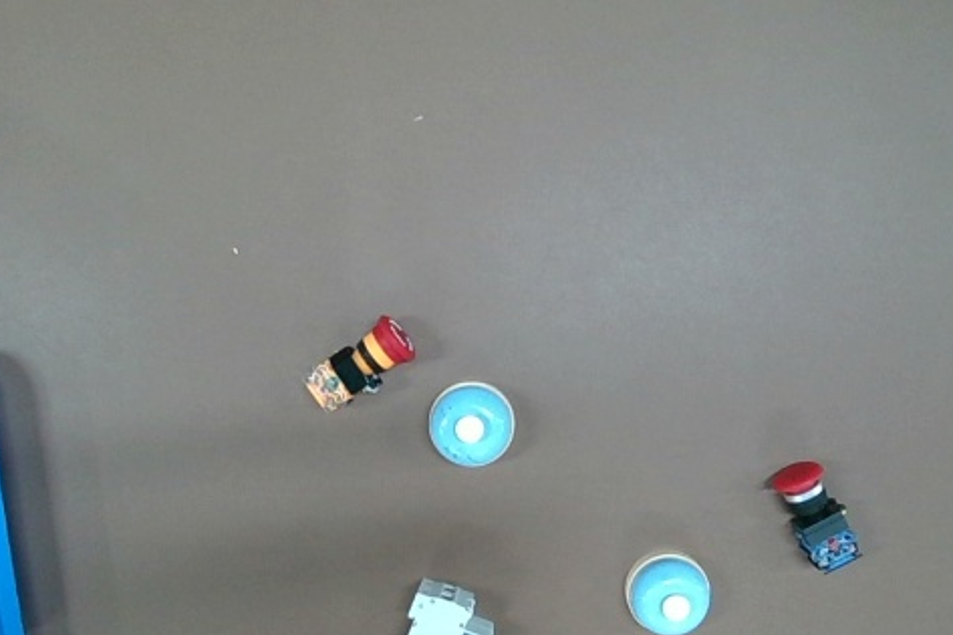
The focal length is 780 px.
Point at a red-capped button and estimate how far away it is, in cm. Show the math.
Location: (798, 476)
Endpoints: (775, 487), (823, 468)
Size in pixels = sqrt((823 - 775)^2 + (487 - 468)^2) = 52 px
Real size: about 3.7 cm
Distance from the camera = focal length * real size / size in pixels = 780 * 3.7 / 52 = 55.5 cm
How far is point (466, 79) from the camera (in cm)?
55.7
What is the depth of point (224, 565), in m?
0.607
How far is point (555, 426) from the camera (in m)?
0.590
